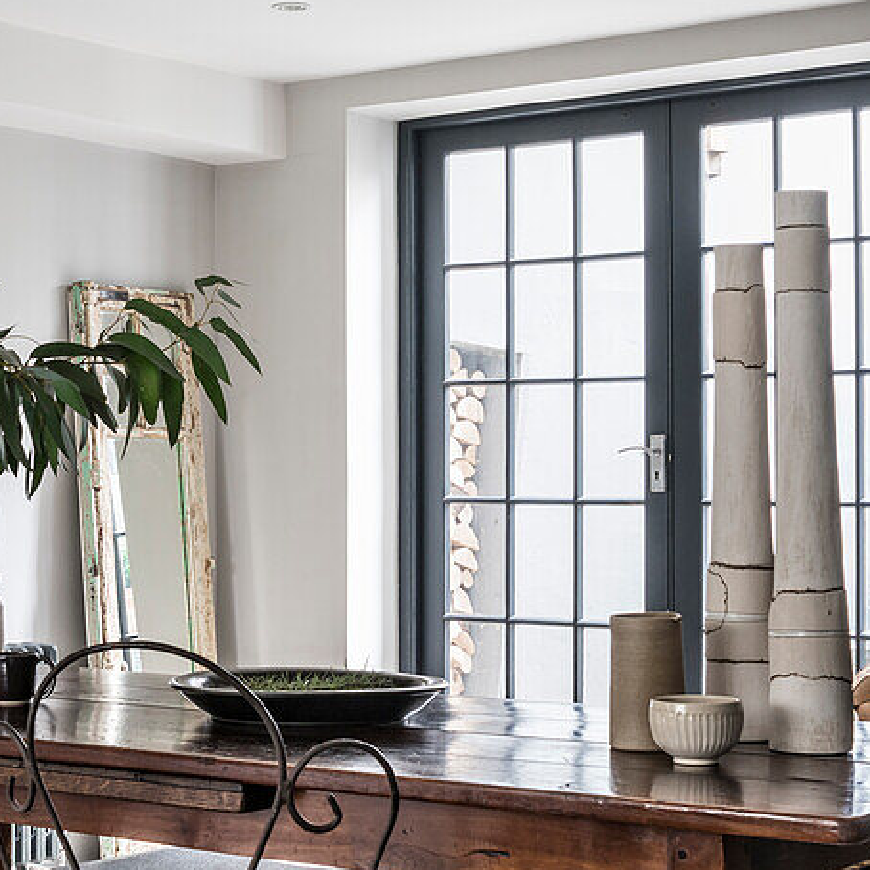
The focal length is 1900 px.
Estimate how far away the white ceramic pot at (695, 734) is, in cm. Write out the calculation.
Edge pixels: (648, 723), (743, 723)
True size: about 12.2 cm
Size in the image = 743 - 648 = 95 px
Depth = focal length * true size / size in the image = 1900 * 12.2 / 95 = 244.0 cm
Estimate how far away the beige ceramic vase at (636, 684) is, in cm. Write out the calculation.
Edge pixels: (648, 611), (648, 752)
True size: about 19.3 cm
Size in the image = 752 - 611 = 141 px
Depth = focal length * true size / size in the image = 1900 * 19.3 / 141 = 260.1 cm
